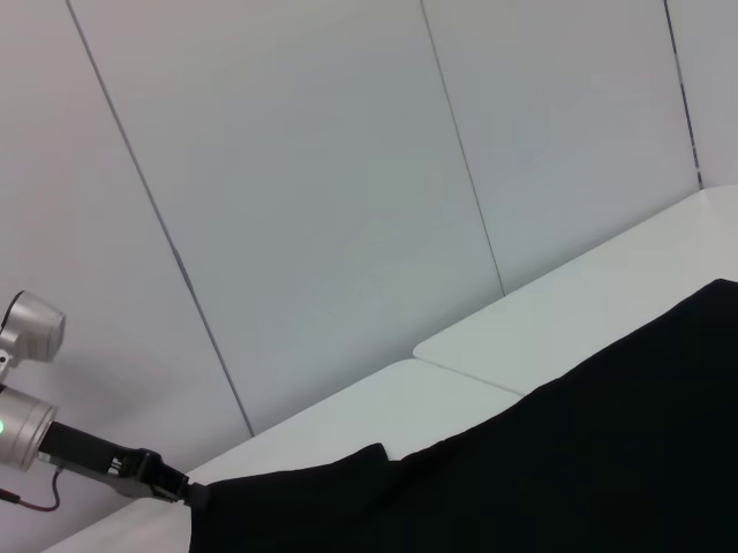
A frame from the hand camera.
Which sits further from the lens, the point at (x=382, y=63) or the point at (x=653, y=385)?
The point at (x=382, y=63).
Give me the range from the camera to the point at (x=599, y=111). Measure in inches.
39.5 in.
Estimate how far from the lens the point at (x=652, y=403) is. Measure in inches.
23.1 in.
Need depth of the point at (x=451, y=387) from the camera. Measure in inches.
29.5 in.
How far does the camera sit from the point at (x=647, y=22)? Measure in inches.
39.8 in.
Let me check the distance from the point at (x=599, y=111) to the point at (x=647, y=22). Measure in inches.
5.8 in.
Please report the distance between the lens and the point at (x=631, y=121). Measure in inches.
40.6 in.
